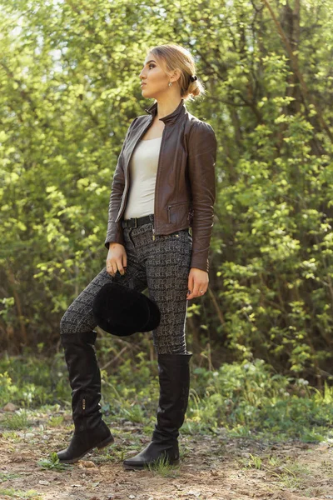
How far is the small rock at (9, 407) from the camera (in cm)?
557.8
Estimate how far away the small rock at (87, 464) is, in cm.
367.4
